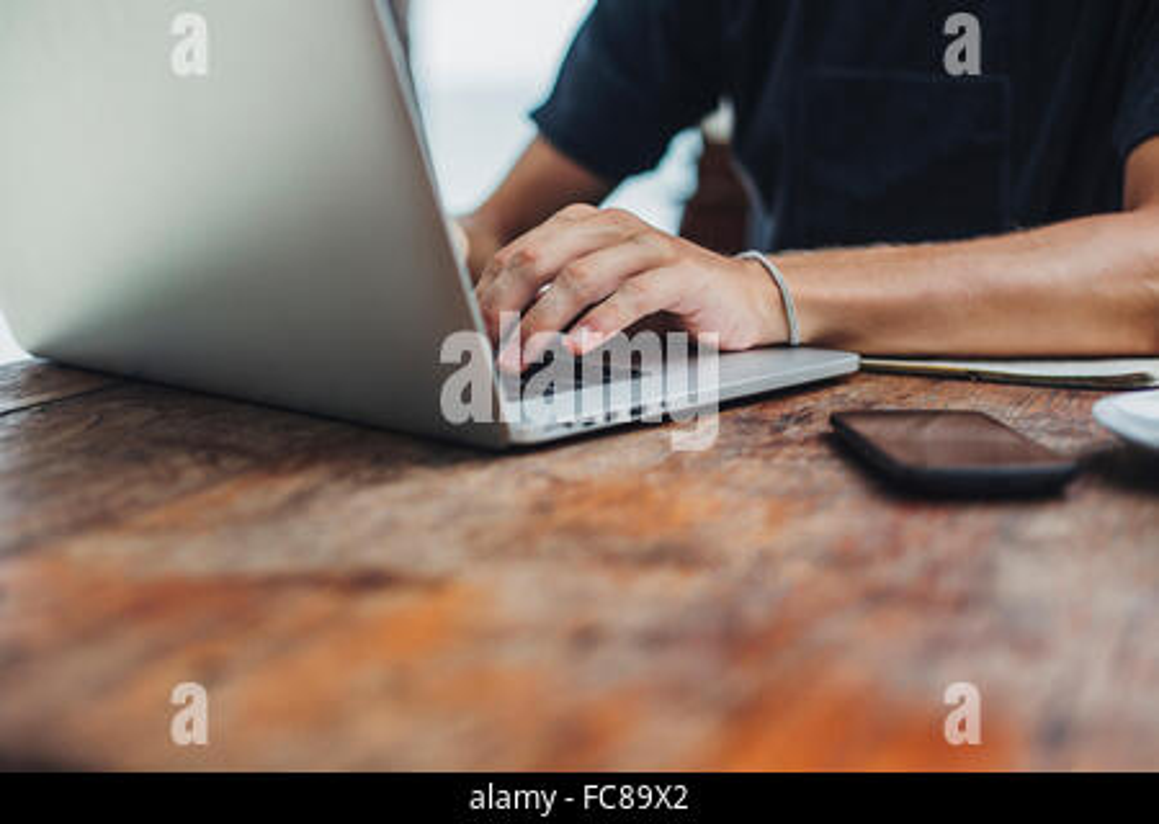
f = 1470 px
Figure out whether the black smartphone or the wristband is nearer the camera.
The black smartphone
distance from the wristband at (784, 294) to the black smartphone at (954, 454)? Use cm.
About 26.4 centimeters
